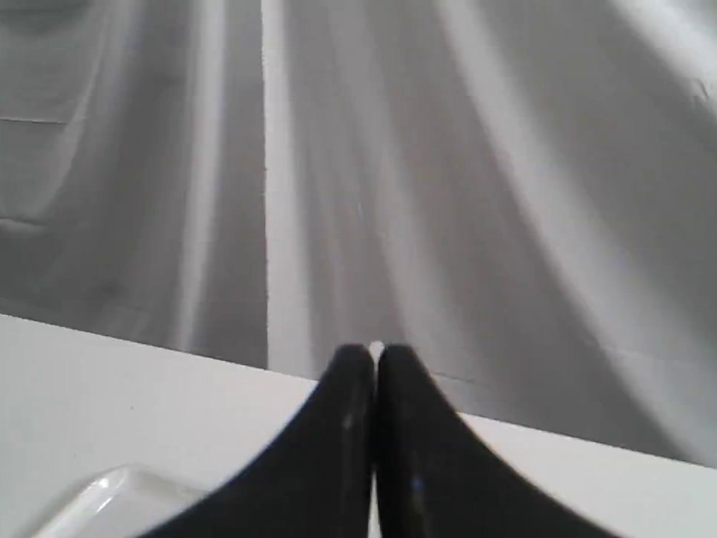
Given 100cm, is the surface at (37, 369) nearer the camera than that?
Yes.

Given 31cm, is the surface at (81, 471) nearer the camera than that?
No.

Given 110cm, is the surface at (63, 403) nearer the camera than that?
Yes.

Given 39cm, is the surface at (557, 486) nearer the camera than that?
No.

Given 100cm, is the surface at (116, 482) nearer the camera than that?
Yes.

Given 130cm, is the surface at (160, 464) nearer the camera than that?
Yes.

